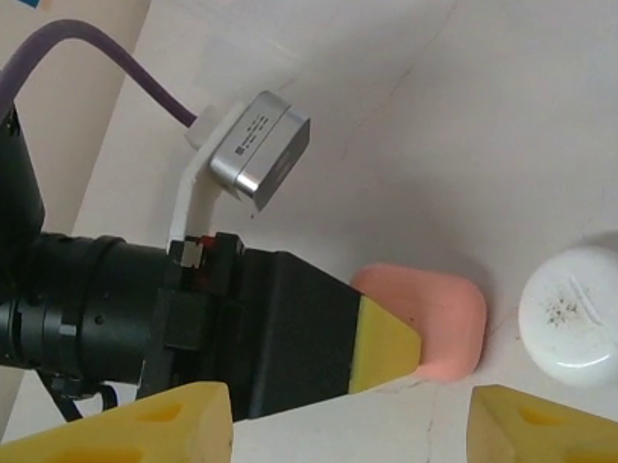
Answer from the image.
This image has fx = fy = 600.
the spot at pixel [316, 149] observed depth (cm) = 40.0
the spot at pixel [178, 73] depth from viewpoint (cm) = 66.9
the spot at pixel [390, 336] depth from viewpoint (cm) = 22.6
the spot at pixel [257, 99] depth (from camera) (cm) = 24.2
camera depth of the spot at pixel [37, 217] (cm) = 23.8
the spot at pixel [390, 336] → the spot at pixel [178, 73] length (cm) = 52.4
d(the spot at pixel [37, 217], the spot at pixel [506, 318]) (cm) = 19.3
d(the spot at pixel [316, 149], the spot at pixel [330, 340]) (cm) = 20.6
